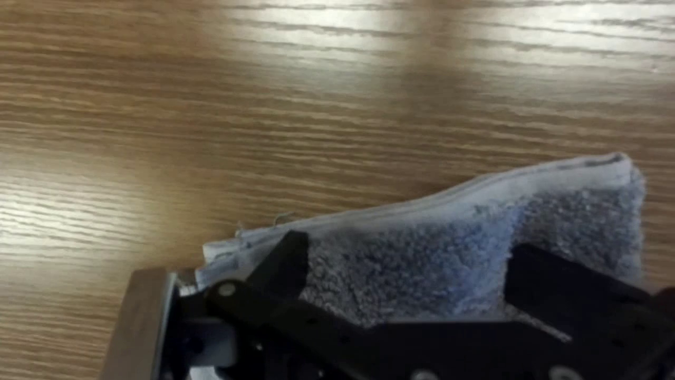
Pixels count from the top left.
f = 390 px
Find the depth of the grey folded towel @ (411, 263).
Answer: That's 0.160 metres.
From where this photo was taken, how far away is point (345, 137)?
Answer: Estimated at 0.164 metres.
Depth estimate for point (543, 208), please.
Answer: The camera is 0.151 metres from point (543, 208).
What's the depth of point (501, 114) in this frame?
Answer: Maybe 0.156 metres.
